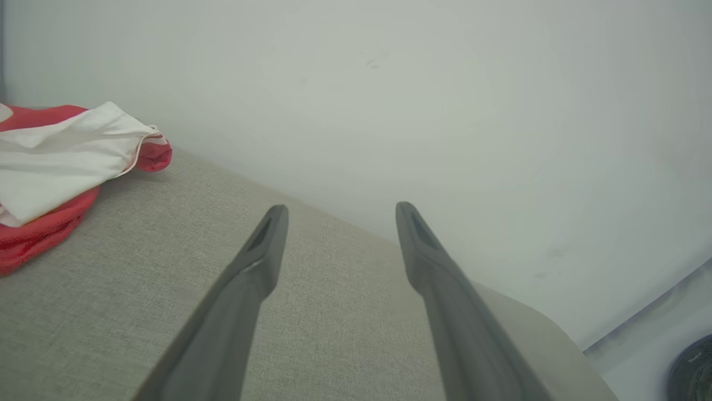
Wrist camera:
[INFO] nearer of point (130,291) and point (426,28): Point (130,291).
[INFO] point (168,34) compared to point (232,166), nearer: Point (168,34).
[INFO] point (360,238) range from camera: 18.3in.
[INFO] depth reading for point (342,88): 21.5in.
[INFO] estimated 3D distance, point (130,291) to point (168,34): 19.1in.
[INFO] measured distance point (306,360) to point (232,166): 18.6in.
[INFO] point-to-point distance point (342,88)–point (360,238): 11.8in.
